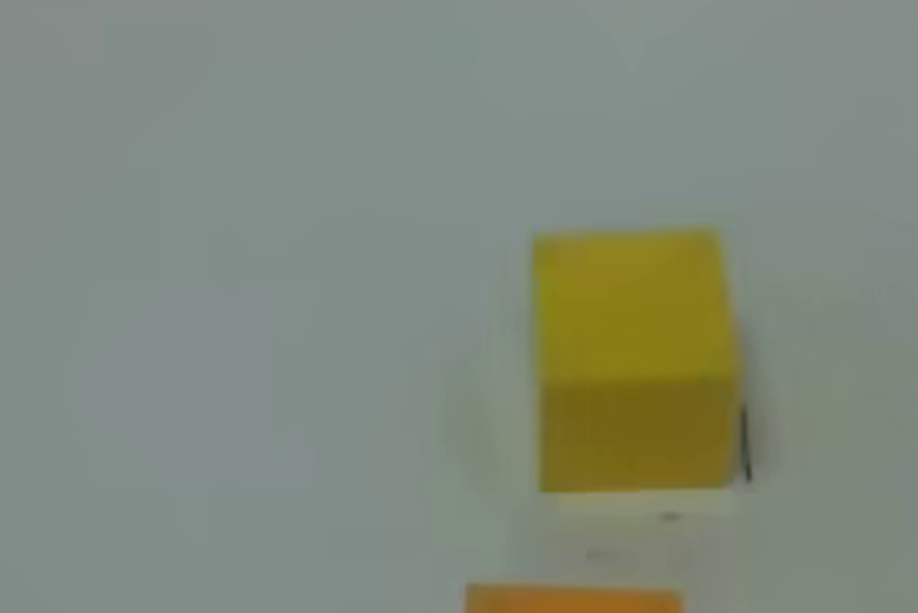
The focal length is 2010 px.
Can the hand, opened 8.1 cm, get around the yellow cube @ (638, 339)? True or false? true
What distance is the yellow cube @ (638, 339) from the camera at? It's 41.1 cm away.
